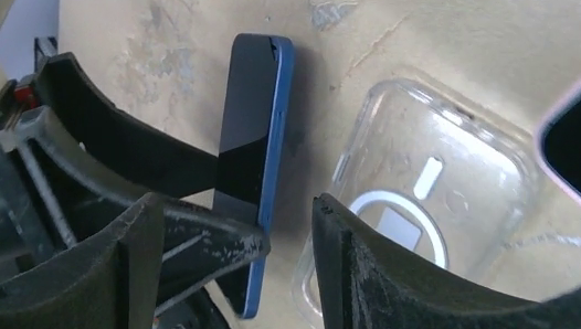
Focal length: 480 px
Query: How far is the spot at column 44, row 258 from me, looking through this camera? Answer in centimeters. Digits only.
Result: 18
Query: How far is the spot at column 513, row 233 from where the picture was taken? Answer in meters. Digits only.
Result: 0.19
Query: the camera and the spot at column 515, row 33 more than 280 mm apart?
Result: No
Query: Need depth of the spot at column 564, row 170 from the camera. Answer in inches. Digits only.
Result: 6
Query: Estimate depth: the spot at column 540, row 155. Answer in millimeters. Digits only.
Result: 163
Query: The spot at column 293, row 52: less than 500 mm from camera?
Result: Yes
